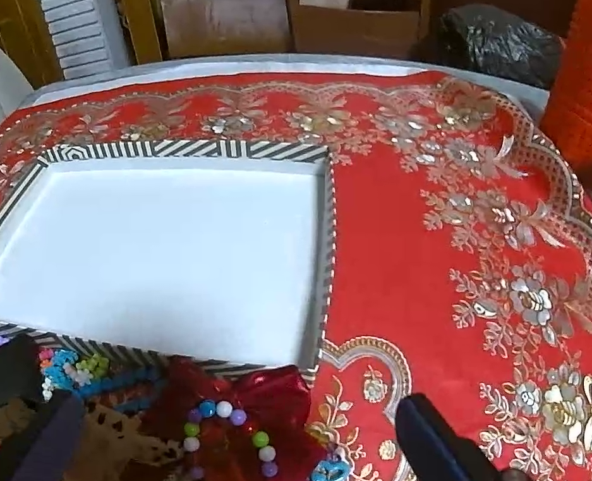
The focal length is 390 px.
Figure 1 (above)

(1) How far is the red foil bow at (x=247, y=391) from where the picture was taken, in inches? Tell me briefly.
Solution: 8.2 inches or so.
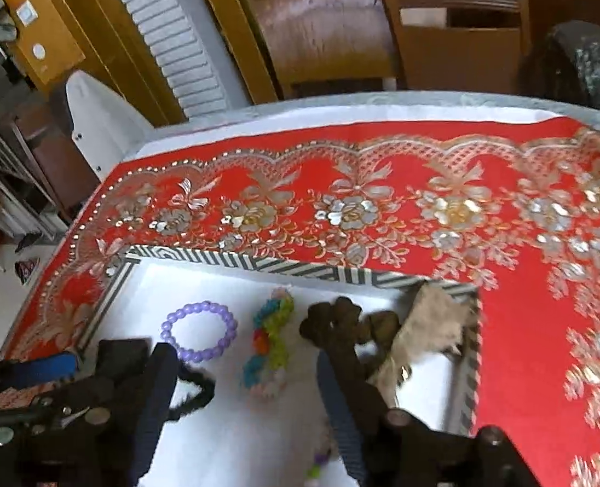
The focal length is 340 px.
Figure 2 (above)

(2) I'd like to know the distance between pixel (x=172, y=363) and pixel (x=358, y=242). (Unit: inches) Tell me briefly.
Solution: It's about 8.9 inches.
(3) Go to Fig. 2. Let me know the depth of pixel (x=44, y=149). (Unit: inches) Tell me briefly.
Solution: Close to 33.6 inches.
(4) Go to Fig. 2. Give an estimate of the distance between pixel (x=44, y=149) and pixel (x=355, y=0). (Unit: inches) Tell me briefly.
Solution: About 41.4 inches apart.
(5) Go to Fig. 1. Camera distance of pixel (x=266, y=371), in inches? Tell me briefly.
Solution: That's 8.2 inches.
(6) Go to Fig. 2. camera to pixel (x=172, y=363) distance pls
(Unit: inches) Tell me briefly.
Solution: Roughly 4.3 inches from the viewpoint.
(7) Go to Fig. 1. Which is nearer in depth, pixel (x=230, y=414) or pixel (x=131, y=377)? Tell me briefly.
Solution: pixel (x=230, y=414)
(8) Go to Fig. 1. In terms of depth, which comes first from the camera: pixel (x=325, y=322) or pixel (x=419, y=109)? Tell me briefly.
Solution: Closer: pixel (x=325, y=322)
